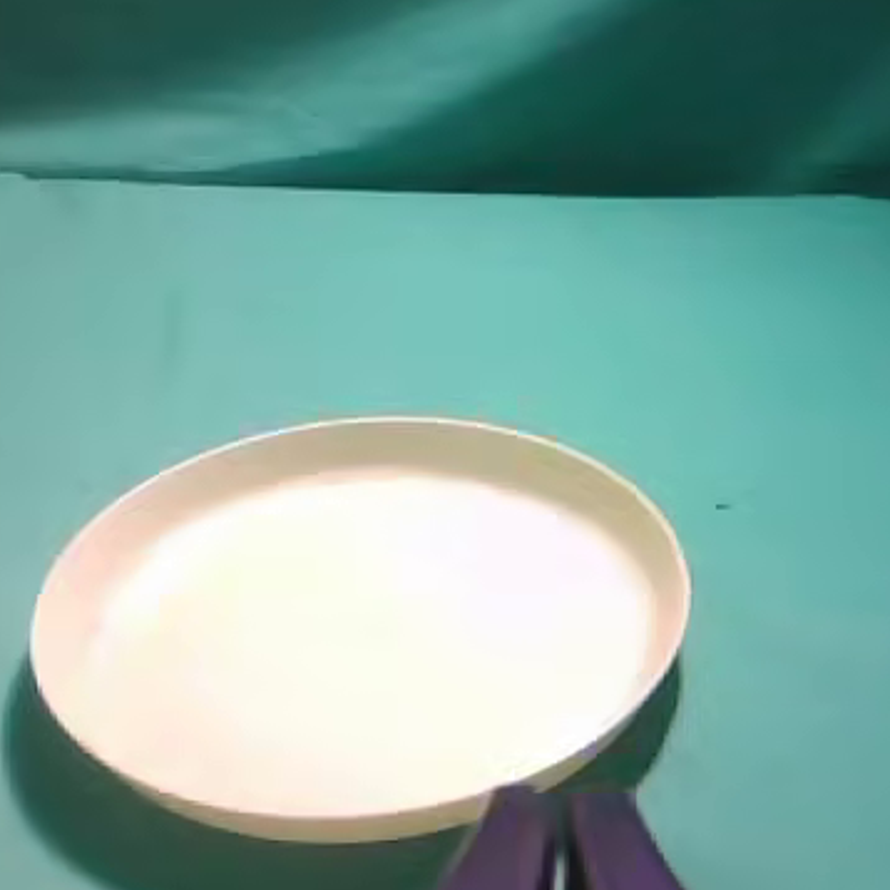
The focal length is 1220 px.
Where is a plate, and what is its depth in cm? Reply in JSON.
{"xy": [361, 615], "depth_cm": 37.7}
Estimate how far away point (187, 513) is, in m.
0.407
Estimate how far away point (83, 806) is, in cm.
31.3
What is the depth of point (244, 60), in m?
0.683
